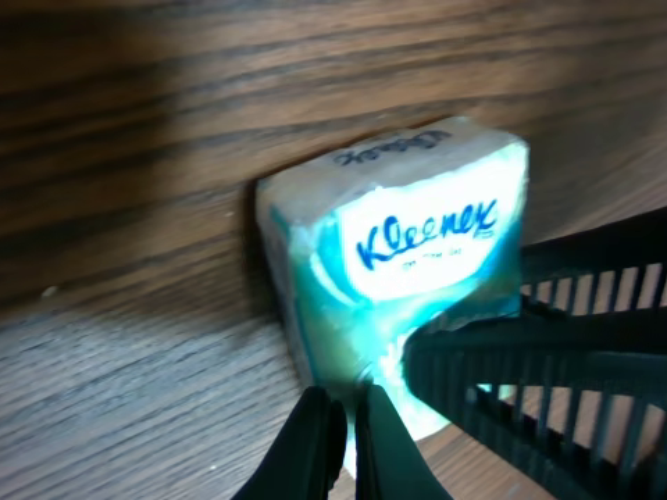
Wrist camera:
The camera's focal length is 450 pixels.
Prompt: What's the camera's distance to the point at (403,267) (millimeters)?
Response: 84

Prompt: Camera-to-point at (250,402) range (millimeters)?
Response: 115

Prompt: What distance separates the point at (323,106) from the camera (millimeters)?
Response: 88

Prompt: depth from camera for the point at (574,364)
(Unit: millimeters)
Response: 78

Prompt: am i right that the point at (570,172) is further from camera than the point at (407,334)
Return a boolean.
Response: true

